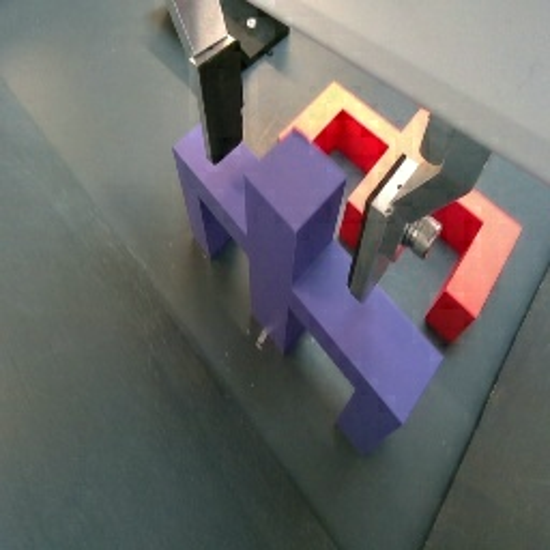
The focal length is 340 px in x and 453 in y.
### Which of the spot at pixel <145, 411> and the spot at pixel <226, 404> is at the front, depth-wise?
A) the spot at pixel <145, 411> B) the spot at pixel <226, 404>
A) the spot at pixel <145, 411>

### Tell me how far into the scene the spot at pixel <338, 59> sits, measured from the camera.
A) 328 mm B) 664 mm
A) 328 mm

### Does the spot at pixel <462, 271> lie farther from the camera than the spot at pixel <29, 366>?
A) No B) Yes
B) Yes

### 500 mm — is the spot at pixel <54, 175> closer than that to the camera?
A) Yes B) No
A) Yes

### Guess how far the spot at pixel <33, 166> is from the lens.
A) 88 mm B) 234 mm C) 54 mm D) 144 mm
B) 234 mm

